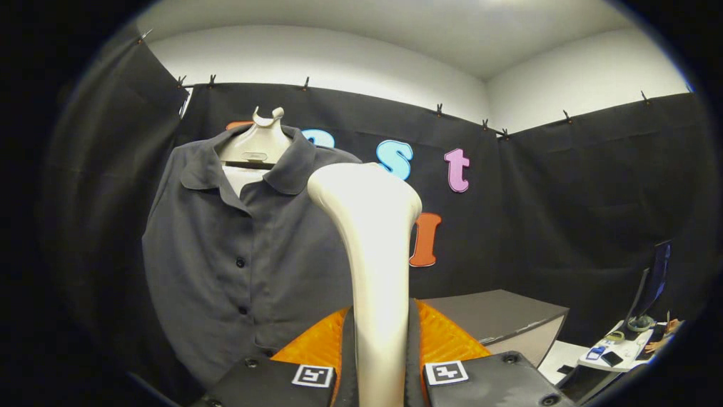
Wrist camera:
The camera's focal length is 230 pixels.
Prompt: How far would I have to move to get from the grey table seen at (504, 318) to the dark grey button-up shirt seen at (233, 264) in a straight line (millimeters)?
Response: 619 mm

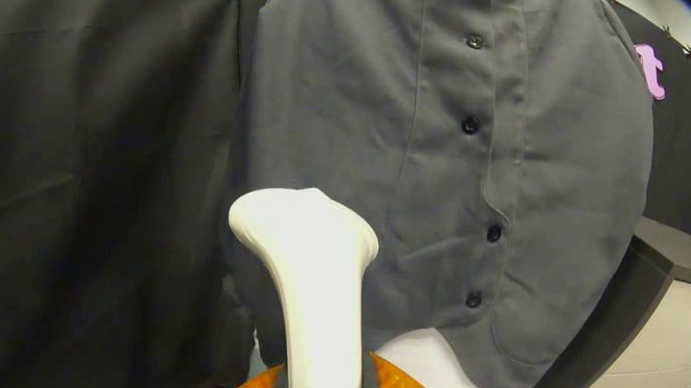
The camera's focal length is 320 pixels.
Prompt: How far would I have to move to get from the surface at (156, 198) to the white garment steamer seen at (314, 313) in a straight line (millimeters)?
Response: 746 mm

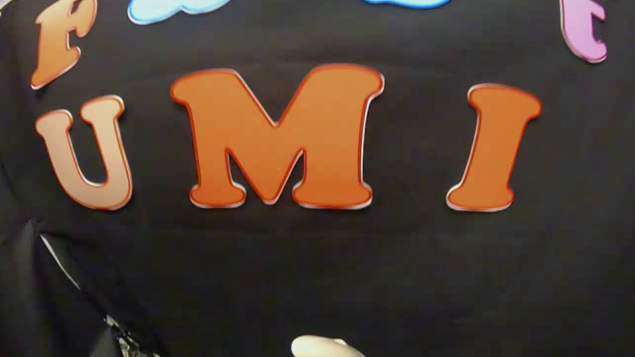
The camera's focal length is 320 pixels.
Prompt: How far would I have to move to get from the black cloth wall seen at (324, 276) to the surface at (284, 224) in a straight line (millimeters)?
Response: 188 mm

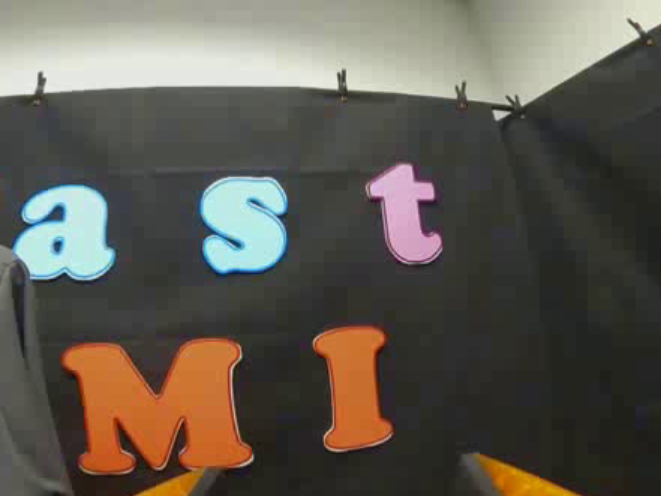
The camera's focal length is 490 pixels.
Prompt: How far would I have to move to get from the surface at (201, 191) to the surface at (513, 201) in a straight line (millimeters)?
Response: 882 mm

